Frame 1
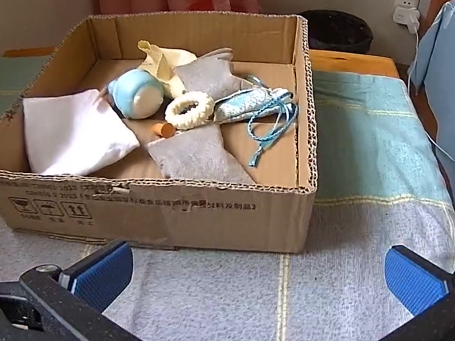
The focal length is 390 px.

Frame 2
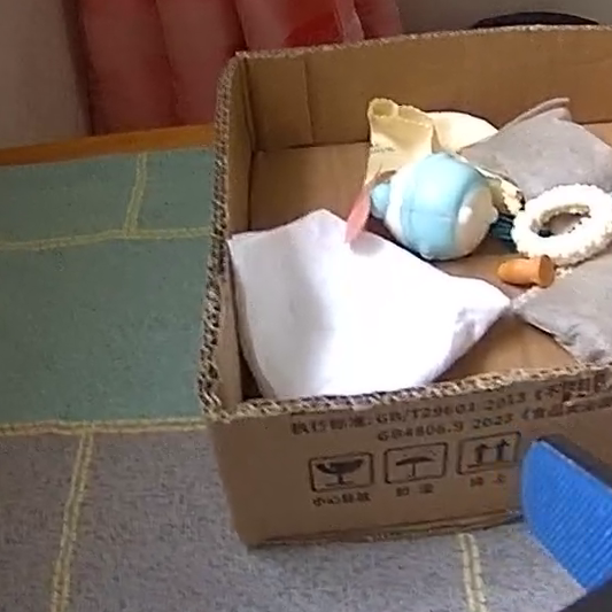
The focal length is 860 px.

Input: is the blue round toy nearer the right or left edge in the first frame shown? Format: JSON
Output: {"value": "left"}
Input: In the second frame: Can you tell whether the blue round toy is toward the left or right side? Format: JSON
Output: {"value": "right"}
